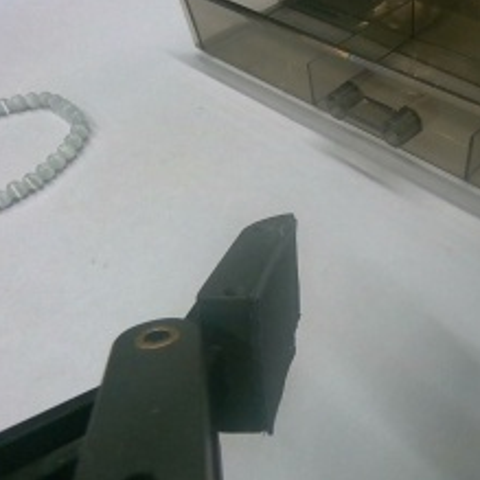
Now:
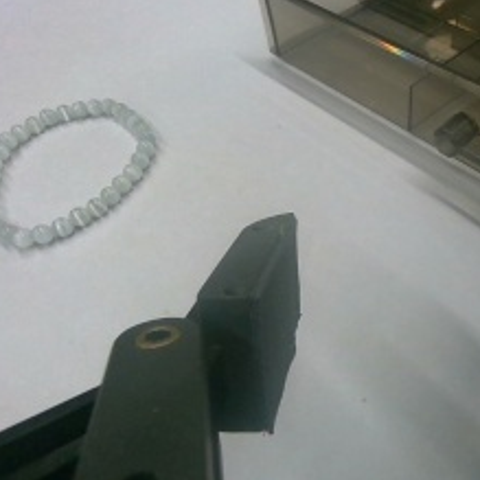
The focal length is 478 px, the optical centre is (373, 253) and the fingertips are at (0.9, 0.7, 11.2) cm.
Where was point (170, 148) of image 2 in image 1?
[102, 131]
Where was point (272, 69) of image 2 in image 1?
[198, 61]
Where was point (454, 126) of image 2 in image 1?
[340, 91]
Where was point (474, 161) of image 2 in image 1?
[359, 120]
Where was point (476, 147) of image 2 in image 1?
[360, 109]
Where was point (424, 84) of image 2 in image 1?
[320, 62]
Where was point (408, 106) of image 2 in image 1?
[309, 82]
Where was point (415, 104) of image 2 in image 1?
[314, 79]
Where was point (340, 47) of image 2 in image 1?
[260, 40]
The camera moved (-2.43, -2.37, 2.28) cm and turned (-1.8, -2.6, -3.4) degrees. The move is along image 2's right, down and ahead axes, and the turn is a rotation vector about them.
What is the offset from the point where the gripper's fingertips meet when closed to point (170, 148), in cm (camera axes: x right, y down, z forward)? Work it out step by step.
Same point in image 1: (102, 131)
Lens distortion: small
Without the rotation = (102, 131) rotated by (1.8, 2.6, 3.4) degrees = (136, 103)
Disparity in y = 103 - 148 = -45 px
Pixels from centre = 103 - 253 = -150 px
Depth = (focal length * move down - pixels from centre * move ahead) / disparity = (478 * (-2.37) - (-150) * 2.28) / (-45) = (-1132.86 - (-342)) / (-45) = -790.86 / (-45) = 17.6 cm
Right of the camera = (x - centre x) * depth / focal length = (170 - 373) * 17.6 / 478 = -7.5 cm
Down from the camera = (y - centre y) * depth / focal length = (148 - 253) * 17.6 / 478 = -3.9 cm
Offset = (right, down, depth) - fingertips = (-7.5, -3.9, 17.6) - (0.9, 0.7, 11.2) = (-8.4, -4.6, 6.4) cm
Between the fingers? no
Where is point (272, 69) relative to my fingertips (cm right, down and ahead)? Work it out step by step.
Same point in image 1: (198, 61)
Lens distortion: small
Without the rotation = (198, 61) rotated by (1.8, 2.6, 3.4) degrees = (232, 37)
Disparity in x = 232 - 272 = -40 px
Pixels from centre = 232 - 373 = -141 px
Depth = (focal length * move right - pixels from centre * move ahead) / disparity = (478 * (-2.43) - (-141) * 2.28) / (-40) = (-1161.54 - (-321.48)) / (-40) = -840.06 / (-40) = 21.0 cm
Right of the camera = (x - centre x) * depth / focal length = (272 - 373) * 21.0 / 478 = -4.4 cm
Down from the camera = (y - centre y) * depth / focal length = (69 - 253) * 21.0 / 478 = -8.1 cm
Offset = (right, down, depth) - fingertips = (-4.4, -8.1, 21.0) - (0.9, 0.7, 11.2) = (-5.3, -8.8, 9.8) cm
Between the fingers? no
